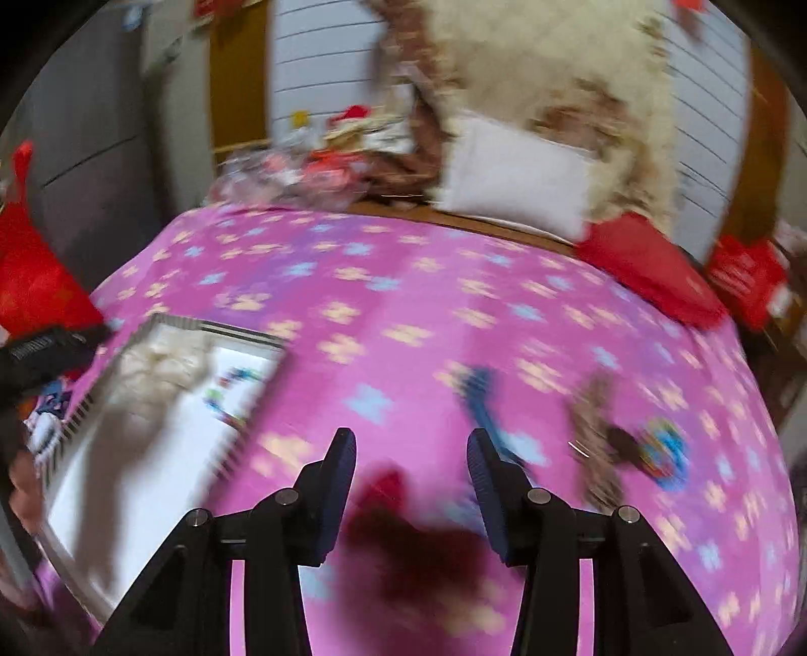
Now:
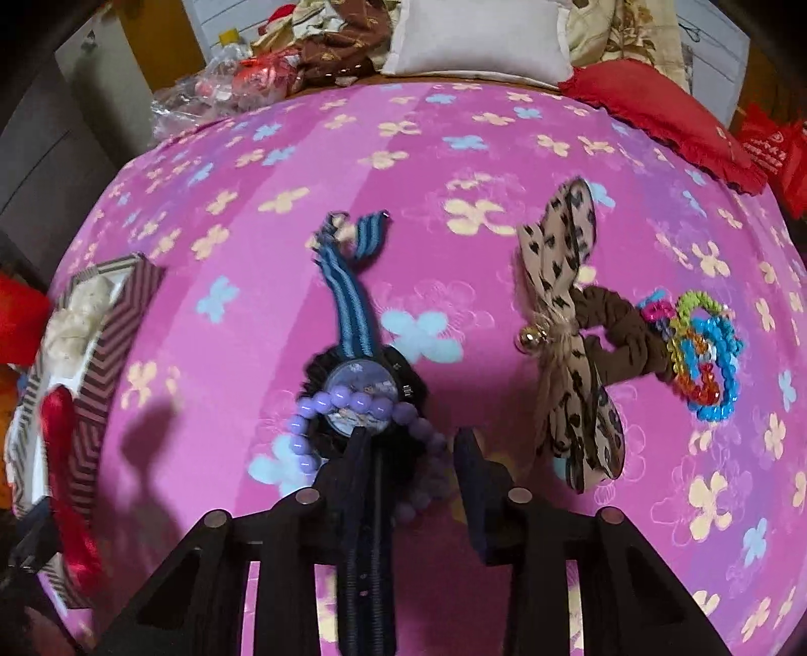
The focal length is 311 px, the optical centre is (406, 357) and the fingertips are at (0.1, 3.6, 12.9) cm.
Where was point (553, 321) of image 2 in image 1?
[594, 445]
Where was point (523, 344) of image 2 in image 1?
[579, 456]
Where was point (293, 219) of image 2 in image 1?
[421, 354]
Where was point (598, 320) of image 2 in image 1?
[613, 443]
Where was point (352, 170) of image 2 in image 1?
[456, 322]
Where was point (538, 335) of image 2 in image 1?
[587, 452]
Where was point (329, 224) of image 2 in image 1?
[459, 370]
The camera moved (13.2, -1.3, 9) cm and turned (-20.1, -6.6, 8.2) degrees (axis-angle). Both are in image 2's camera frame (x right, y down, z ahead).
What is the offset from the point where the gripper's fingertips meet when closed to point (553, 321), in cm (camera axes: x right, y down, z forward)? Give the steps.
Same point in image 1: (594, 445)
Lens distortion: too large to triangulate
Depth by eye ≈ 13.6 cm
Right of the camera ≈ 7.0 cm
Down from the camera ≈ -1.7 cm
From the fingertips = (right, down, depth) - fingertips = (7.0, -1.7, 13.6) - (0.1, 3.6, 12.9) = (6.9, -5.3, 0.7) cm
Between the fingers? no
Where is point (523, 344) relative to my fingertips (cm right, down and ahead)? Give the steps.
Same point in image 1: (579, 456)
Lens distortion: too large to triangulate
Depth by eye ≈ 14.2 cm
Right of the camera ≈ 5.6 cm
Down from the camera ≈ -0.7 cm
From the fingertips = (right, down, depth) - fingertips = (5.6, -0.7, 14.2) - (0.1, 3.6, 12.9) = (5.5, -4.3, 1.3) cm
Between the fingers? no
